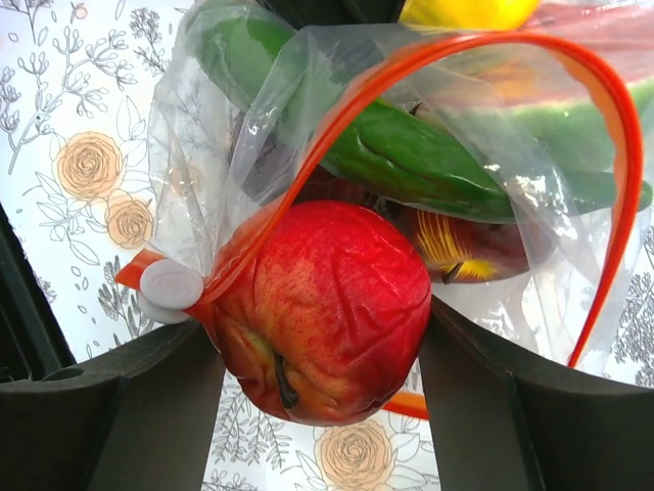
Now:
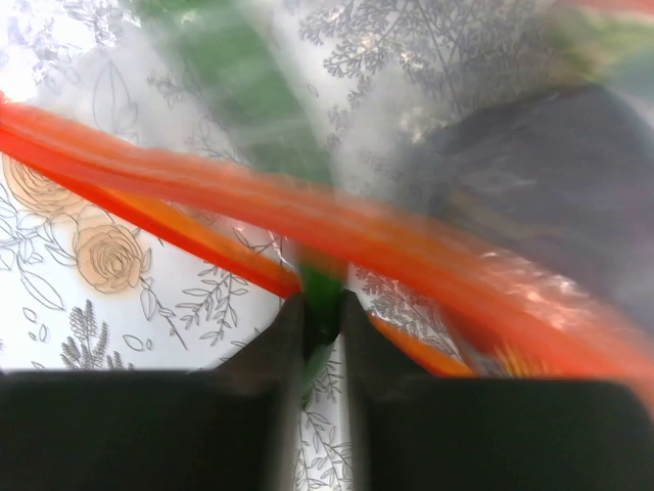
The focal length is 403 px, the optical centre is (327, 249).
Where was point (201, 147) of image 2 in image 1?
[189, 142]
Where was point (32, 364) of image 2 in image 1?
[77, 307]
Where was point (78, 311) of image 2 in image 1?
[109, 264]
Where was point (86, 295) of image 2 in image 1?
[115, 251]
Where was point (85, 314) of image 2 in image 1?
[114, 266]
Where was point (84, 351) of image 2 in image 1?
[114, 293]
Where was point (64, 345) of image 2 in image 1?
[100, 290]
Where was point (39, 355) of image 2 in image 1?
[82, 300]
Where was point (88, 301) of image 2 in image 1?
[116, 256]
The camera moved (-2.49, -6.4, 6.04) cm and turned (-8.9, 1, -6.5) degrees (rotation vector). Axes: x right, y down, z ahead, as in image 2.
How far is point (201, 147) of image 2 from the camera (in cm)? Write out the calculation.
In image 1: (189, 142)
Lens distortion: small
Corrected for the turn = (189, 142) rotated by (8.9, -1, 6.5) degrees = (190, 54)
Shift in y = 54 - 147 = -93 px
Pixels from centre = 54 - 249 = -195 px
Depth = (focal length * move down - pixels from centre * move ahead) / shift = (403 * (-6.4) - (-195) * 6.04) / (-93) = (-2579.2 - (-1177.8)) / (-93) = -1401.4 / (-93) = 15.1 cm
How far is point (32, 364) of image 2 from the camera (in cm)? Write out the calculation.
In image 1: (77, 307)
Lens distortion: small
Corrected for the turn = (77, 307) rotated by (8.9, -1, 6.5) degrees = (67, 215)
Shift in y = 215 - 364 = -149 px
Pixels from centre = 215 - 249 = -34 px
Depth = (focal length * move down - pixels from centre * move ahead) / shift = (403 * (-6.4) - (-34) * 6.04) / (-149) = (-2579.2 - (-205.36)) / (-149) = -2373.84 / (-149) = 15.9 cm
